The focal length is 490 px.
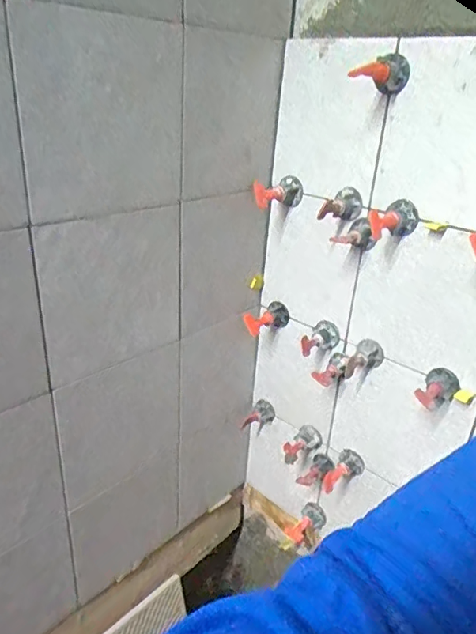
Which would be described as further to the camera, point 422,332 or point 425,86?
point 422,332

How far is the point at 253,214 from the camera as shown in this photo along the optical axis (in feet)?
1.83

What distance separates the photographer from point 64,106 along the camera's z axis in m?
0.36

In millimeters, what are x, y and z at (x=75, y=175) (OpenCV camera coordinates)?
(-126, -110, 381)

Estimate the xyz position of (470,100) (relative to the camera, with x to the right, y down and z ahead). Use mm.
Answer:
(192, -179, 405)

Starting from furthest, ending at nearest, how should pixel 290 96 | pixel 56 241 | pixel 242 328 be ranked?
1. pixel 242 328
2. pixel 290 96
3. pixel 56 241

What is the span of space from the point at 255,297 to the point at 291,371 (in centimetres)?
10.8

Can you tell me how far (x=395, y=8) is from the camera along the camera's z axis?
0.45 m

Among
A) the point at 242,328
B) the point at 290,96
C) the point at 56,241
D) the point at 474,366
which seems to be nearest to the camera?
the point at 56,241

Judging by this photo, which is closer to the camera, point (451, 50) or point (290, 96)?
point (451, 50)

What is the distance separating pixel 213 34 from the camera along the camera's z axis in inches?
17.42

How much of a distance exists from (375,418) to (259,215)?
0.869 feet

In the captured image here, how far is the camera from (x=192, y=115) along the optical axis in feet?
1.47

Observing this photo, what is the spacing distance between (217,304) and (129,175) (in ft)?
0.62

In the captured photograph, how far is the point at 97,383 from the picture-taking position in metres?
0.47

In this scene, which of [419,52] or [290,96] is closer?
[419,52]

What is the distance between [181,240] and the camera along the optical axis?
0.49m

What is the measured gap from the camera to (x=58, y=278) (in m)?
0.40

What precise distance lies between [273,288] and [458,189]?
246mm

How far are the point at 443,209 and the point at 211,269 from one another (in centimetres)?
23.9

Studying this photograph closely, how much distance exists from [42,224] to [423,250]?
1.108ft

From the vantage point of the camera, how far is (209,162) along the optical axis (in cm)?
48.4

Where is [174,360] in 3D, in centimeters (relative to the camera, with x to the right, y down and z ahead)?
(-7.0, 4.8, 54.2)
